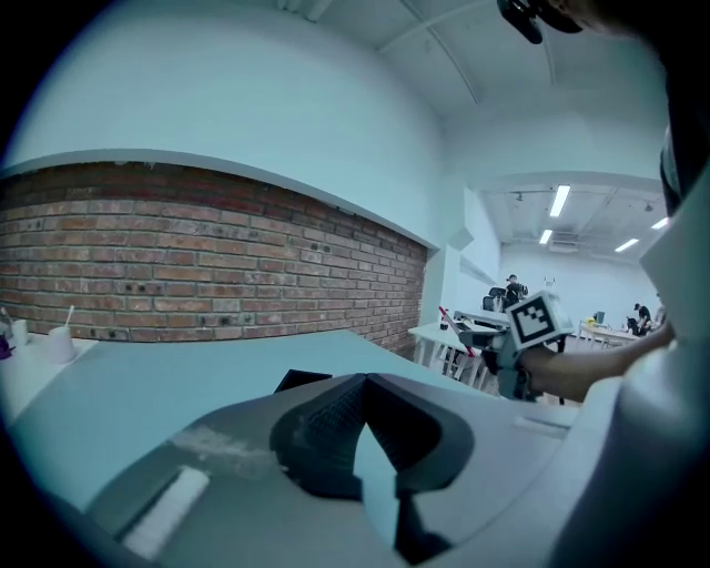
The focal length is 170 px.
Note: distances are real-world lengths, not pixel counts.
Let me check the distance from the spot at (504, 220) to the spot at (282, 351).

~491.7 centimetres

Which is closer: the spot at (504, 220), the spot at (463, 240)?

the spot at (463, 240)

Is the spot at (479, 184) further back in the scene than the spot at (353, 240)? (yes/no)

yes

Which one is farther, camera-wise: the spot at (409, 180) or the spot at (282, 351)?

the spot at (409, 180)

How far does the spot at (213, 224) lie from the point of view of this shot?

~48.4 centimetres

